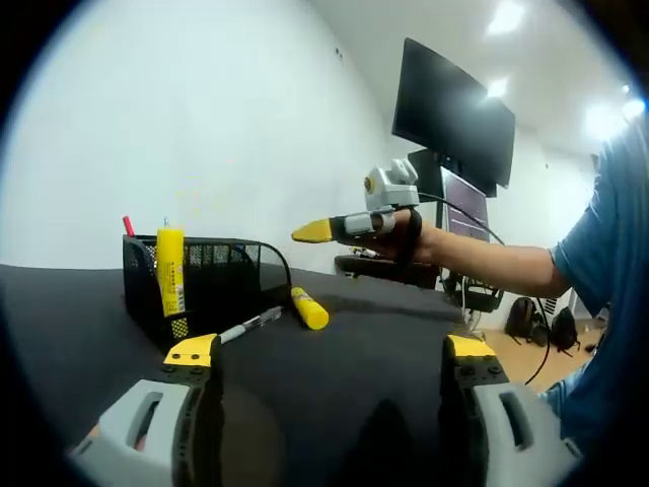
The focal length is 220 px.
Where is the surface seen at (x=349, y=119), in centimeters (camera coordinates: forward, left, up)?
(134.9, -15.0, 89.8)

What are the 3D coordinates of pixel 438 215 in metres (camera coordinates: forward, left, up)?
(0.943, -0.537, 0.140)

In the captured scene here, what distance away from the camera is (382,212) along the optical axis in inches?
10.65

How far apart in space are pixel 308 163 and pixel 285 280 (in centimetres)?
70.6

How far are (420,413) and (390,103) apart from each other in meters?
2.504

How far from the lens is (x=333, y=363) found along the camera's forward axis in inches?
7.14

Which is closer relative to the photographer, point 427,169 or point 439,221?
point 439,221

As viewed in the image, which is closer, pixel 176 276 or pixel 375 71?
pixel 176 276

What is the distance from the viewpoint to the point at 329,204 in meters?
1.236

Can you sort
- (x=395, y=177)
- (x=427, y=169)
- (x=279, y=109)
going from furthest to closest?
(x=427, y=169) > (x=279, y=109) > (x=395, y=177)

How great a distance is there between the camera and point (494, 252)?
25.7 centimetres

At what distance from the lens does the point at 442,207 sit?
933 mm

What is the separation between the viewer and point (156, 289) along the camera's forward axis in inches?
5.60

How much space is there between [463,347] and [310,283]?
18.01 inches

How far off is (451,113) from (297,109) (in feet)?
2.328

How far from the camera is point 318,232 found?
263 mm

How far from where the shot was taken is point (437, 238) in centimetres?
28.7

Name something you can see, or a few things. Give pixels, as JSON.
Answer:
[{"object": "mesh holder", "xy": [204, 279]}]
